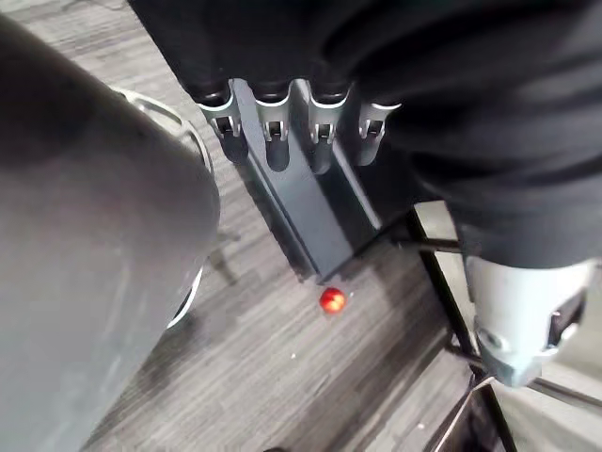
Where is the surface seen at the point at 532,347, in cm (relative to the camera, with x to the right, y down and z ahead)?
(7.7, 3.9, 9.9)

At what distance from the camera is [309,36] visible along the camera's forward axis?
0.063 m

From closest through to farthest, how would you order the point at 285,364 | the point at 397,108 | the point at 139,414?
the point at 397,108
the point at 139,414
the point at 285,364

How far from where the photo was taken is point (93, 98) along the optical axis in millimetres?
99

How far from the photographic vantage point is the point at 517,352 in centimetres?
10.2

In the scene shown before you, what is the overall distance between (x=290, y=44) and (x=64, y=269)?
8.8 cm

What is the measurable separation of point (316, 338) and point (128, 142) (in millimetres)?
679

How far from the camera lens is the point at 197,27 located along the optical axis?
0.066 m

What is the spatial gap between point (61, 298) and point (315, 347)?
0.692 m

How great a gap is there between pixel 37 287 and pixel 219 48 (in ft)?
0.261

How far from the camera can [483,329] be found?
105mm

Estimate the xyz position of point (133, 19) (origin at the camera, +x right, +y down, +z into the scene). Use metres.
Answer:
(-0.327, -0.396, 0.527)

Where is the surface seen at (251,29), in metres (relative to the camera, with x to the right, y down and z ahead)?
(-0.013, -0.046, 0.065)

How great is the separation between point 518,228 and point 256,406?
0.713 m

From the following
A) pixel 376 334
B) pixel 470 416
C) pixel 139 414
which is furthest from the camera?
pixel 470 416

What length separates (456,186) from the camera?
6.8 centimetres

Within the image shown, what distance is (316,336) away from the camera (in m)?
0.717

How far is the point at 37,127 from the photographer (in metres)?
0.078

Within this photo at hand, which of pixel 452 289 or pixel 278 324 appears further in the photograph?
pixel 452 289

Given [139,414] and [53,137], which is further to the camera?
[139,414]

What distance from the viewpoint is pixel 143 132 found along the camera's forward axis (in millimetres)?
125

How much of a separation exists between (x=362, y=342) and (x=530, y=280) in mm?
761

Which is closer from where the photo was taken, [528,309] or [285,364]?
[528,309]
